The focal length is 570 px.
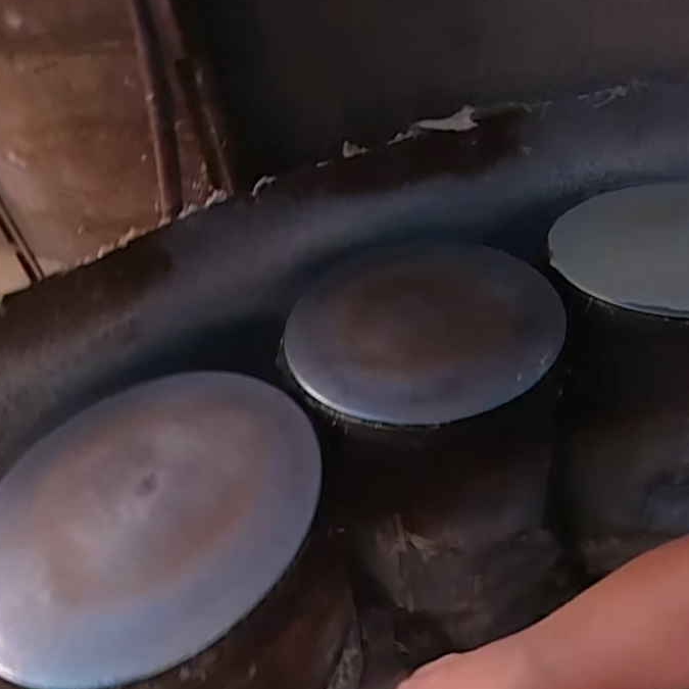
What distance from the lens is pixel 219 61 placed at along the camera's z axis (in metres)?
1.322

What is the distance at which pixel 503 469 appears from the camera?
814 millimetres

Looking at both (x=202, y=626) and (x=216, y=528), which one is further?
(x=216, y=528)

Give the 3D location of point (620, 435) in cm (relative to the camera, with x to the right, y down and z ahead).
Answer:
(41.6, 13.7, 84.4)

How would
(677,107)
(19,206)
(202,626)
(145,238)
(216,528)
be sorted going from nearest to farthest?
(202,626), (216,528), (145,238), (677,107), (19,206)

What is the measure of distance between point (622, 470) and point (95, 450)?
77.2 cm

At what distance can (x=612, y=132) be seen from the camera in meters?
0.986

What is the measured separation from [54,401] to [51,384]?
32 mm

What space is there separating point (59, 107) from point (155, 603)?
100.1cm

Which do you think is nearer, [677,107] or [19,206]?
[677,107]

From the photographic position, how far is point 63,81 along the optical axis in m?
1.090

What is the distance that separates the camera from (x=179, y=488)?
62.5cm

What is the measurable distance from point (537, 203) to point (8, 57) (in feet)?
3.490

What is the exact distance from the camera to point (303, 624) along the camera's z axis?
0.617 metres

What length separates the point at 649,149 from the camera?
39.30 inches

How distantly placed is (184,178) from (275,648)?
0.805 metres

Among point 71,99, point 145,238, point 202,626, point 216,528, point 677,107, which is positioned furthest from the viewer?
point 71,99

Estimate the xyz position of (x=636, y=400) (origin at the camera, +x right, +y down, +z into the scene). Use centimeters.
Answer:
(41.0, 7.9, 78.4)

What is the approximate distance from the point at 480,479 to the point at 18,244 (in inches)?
55.67

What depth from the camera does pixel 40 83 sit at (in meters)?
1.108

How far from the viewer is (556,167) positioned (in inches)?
40.77

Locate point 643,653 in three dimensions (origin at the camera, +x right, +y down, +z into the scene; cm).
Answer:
(17.8, 18.4, 33.6)

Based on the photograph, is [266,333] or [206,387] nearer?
[206,387]
